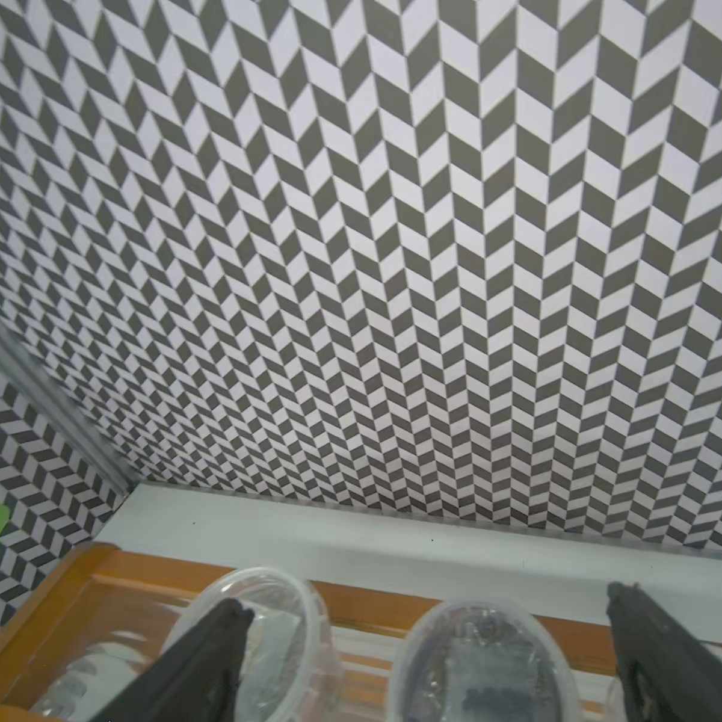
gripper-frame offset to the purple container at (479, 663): Right: 2.7cm, down: 7.5cm, forward: 3.1cm.
